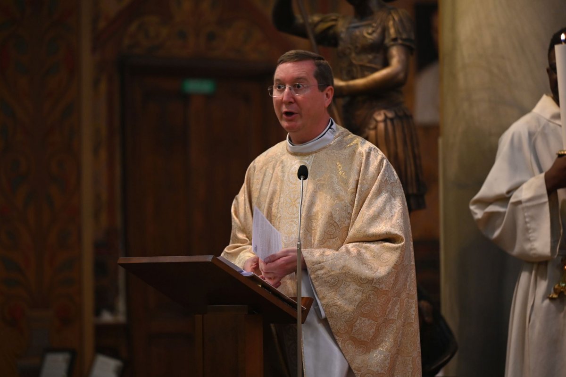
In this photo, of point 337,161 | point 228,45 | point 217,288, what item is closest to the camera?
point 217,288

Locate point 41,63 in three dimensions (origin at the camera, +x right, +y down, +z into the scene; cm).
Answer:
(-179, -93, 1183)

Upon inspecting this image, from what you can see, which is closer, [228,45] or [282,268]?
[282,268]

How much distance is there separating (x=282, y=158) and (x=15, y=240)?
5336 millimetres

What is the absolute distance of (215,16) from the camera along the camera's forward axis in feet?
47.8

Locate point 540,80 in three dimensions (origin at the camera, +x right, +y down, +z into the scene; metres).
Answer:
(1.39, -0.58, 8.59)

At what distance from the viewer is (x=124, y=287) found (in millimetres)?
13922

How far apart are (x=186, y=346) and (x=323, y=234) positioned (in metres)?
8.42

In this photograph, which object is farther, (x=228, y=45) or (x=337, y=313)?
(x=228, y=45)

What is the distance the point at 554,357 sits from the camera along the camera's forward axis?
6980mm

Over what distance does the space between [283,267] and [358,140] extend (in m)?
1.06

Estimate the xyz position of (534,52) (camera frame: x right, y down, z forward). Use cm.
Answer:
(135, -73, 860)

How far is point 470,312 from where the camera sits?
28.9ft

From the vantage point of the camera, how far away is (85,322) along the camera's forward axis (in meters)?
11.9

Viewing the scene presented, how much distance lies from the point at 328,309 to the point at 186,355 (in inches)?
344

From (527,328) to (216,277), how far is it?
2.57 m

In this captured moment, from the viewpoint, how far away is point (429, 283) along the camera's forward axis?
15.1 meters

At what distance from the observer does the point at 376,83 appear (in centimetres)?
824

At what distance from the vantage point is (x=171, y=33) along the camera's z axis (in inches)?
566

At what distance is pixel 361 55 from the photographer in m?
8.59

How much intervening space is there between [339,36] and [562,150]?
8.53 feet

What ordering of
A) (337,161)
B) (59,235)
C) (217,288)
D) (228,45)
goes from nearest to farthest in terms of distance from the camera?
(217,288) → (337,161) → (59,235) → (228,45)
